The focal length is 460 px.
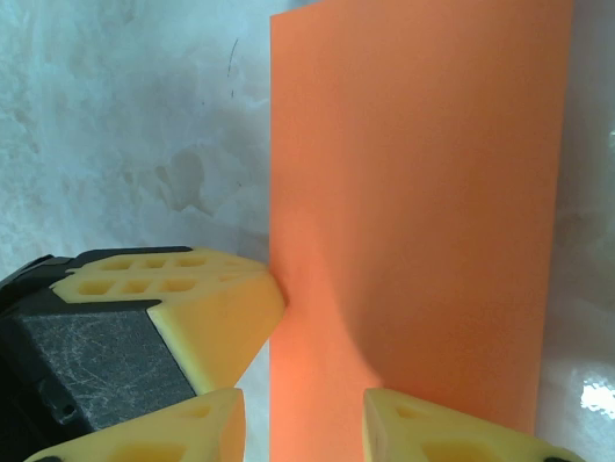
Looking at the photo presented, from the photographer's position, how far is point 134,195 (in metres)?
0.229

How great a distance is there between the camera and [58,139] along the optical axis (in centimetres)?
28.7

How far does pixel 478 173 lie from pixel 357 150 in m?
0.027

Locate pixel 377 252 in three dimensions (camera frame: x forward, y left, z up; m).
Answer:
(0.102, -0.016, -0.005)

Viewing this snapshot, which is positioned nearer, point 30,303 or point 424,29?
point 424,29

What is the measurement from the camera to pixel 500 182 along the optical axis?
8.4 cm

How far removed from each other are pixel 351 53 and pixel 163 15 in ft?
0.379

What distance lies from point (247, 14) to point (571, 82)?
0.330 feet

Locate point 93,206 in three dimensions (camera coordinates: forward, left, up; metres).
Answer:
(0.269, 0.127, 0.015)

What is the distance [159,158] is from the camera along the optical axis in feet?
0.670

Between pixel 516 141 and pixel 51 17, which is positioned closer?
pixel 516 141

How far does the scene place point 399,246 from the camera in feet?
0.319

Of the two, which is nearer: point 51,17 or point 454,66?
point 454,66

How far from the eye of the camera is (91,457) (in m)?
0.063

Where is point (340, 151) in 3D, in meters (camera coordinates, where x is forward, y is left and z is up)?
(0.105, -0.008, 0.018)

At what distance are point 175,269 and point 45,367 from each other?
4.2cm

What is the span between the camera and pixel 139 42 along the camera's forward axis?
0.196 metres

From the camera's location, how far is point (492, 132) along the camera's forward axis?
0.083 m

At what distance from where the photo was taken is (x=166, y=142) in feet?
0.648

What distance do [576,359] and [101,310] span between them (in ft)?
0.364

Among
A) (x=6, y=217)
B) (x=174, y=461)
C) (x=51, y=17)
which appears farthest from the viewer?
(x=6, y=217)

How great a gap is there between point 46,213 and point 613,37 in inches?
13.89

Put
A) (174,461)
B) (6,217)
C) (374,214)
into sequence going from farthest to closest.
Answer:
(6,217), (374,214), (174,461)
